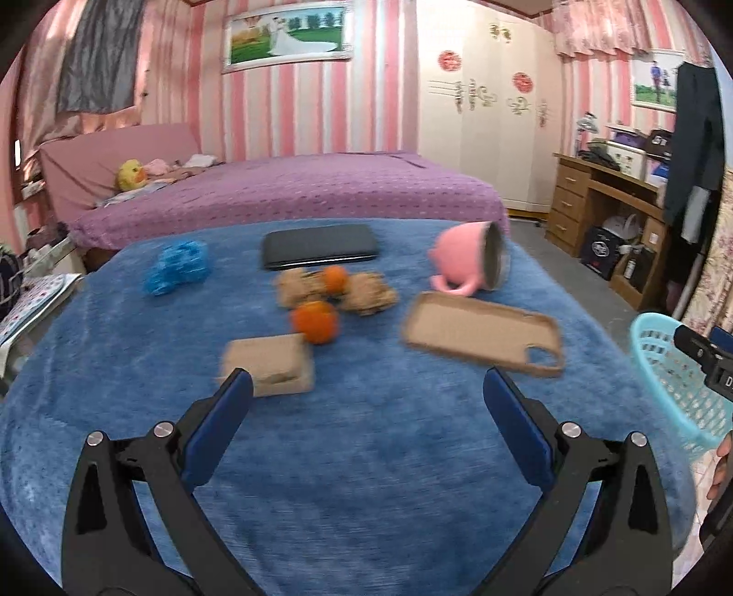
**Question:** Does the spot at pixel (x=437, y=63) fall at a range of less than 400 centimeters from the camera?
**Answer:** Yes.

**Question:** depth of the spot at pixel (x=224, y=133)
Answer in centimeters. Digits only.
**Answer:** 237.8

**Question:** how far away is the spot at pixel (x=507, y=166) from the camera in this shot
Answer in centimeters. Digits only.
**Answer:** 223.8

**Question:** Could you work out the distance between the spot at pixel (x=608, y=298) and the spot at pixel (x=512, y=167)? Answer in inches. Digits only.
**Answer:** 61.9

